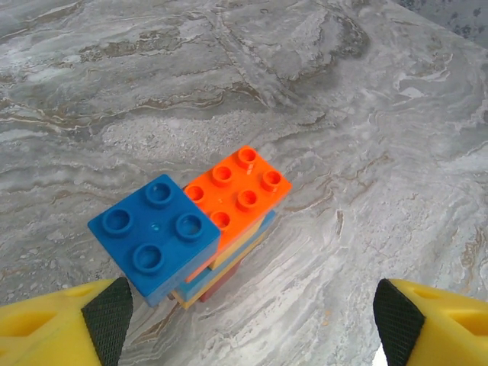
Q1. Homework: given the wrist camera view, must the robot's hand move up or down to point directly at the blue toy brick seen at (202, 225)?
A1. up

Q2. am i left of the blue toy brick seen at (202, 225)
A2. Nope

